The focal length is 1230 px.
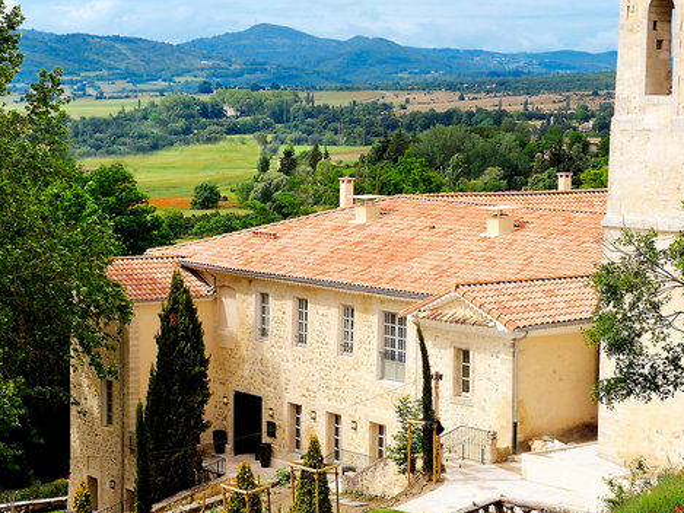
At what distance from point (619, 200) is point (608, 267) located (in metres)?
4.91

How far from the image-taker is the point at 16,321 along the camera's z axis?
30.7 m

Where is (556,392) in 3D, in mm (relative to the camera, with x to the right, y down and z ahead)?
(4910, 3123, 28321)

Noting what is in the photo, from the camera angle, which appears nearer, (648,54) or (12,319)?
(648,54)

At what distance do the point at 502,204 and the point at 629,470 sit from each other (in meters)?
15.0

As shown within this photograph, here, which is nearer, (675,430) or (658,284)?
(658,284)

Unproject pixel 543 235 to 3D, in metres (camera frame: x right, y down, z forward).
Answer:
(5.39, -0.57, 33.08)

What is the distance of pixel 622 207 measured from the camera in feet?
79.8

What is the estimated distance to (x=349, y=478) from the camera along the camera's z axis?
27586 mm

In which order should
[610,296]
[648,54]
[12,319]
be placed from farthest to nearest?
[12,319] > [648,54] > [610,296]

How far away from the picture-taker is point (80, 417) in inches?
1441

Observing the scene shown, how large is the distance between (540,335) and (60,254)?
11870 millimetres

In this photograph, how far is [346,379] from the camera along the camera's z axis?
32651 millimetres

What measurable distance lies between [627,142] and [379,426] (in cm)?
1105

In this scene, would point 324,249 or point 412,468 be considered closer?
point 412,468

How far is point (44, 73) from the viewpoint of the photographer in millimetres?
33564

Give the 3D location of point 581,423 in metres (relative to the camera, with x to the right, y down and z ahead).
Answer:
(5.57, 3.89, 28.83)

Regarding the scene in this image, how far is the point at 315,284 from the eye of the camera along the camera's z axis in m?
33.1

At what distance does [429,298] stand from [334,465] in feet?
21.9

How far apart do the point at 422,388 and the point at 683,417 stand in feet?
20.6

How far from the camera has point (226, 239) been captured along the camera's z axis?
38612mm

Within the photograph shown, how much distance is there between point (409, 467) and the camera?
25.8 m

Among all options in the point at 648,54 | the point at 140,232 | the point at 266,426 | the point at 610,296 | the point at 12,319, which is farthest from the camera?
the point at 140,232
